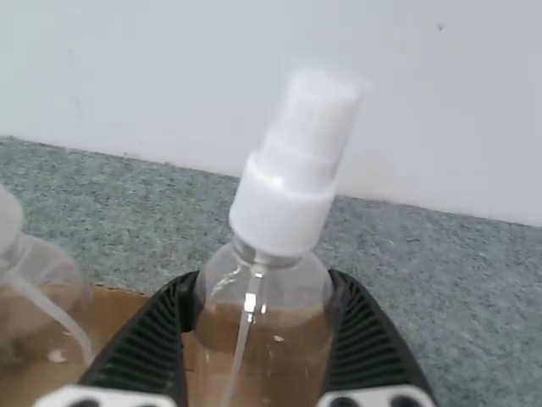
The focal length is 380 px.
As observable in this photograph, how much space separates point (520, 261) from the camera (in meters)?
0.267

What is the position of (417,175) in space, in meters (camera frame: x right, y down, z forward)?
(0.104, -0.021, 0.287)

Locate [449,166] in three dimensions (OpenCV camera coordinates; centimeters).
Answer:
(12.4, -2.7, 28.0)

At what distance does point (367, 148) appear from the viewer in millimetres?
277

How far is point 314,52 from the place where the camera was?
23.9cm

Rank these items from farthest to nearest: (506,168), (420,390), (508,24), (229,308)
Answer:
1. (506,168)
2. (508,24)
3. (229,308)
4. (420,390)

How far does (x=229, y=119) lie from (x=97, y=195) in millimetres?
104

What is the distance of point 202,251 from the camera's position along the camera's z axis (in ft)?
0.764

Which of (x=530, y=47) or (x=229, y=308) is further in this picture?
(x=530, y=47)

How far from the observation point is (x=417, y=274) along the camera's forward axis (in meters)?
0.244

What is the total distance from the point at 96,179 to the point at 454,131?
0.251 m

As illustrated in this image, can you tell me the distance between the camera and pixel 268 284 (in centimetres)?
10.8

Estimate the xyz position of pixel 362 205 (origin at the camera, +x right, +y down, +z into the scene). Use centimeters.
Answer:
(6.3, 0.1, 29.1)

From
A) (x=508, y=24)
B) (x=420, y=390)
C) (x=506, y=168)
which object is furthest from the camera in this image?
(x=506, y=168)

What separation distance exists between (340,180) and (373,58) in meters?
0.092

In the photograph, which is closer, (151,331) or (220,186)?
(151,331)

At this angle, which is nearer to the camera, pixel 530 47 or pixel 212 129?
pixel 530 47

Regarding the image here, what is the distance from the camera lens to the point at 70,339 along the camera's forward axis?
16.3cm

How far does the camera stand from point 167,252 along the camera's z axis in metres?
0.228

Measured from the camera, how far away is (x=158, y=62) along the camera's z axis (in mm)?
252

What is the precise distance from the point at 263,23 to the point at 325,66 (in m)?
0.046

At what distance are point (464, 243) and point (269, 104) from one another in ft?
0.557

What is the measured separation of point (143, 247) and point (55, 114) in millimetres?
135
